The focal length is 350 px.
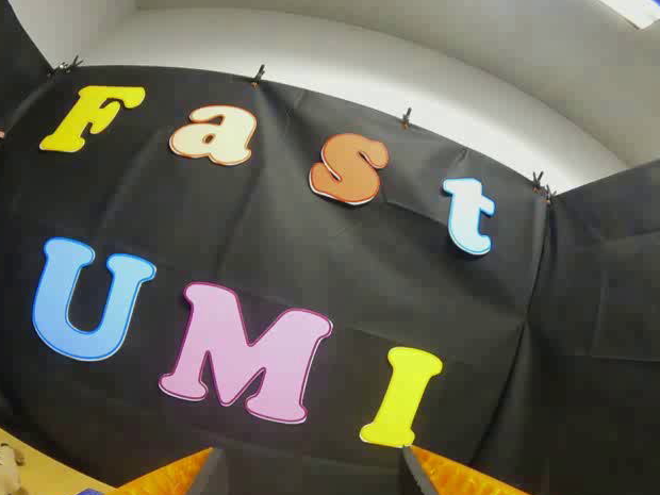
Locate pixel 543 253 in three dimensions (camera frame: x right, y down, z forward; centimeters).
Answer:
(73.0, -0.9, 104.6)

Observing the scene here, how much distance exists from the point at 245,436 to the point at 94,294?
540 mm

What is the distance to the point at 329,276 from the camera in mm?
835

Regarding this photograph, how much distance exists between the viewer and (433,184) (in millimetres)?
1013

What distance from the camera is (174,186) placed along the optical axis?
847 millimetres

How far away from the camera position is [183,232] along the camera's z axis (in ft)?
2.648

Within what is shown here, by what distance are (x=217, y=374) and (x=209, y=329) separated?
0.118 m

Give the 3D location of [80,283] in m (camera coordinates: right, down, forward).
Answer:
(-0.621, 0.071, 0.710)

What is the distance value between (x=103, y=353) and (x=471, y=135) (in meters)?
1.452

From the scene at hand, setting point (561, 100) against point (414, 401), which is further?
point (561, 100)

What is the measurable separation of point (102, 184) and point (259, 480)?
38.42 inches

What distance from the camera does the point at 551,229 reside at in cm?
106.7

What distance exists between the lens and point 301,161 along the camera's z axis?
93.9 centimetres

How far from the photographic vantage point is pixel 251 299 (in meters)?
0.776

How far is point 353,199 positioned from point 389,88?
0.685 m

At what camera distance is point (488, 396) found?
2.686ft

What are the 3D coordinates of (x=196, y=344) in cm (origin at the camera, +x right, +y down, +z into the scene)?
(-30.1, 23.9, 71.1)

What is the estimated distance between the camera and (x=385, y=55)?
1.350m

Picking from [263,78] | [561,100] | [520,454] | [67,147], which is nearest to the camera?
[520,454]

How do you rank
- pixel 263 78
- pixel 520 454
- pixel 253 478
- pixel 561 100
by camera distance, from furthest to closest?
1. pixel 561 100
2. pixel 263 78
3. pixel 520 454
4. pixel 253 478

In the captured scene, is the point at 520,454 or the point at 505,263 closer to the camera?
the point at 520,454

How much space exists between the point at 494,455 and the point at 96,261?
1.230 m

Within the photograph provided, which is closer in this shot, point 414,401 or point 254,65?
point 414,401
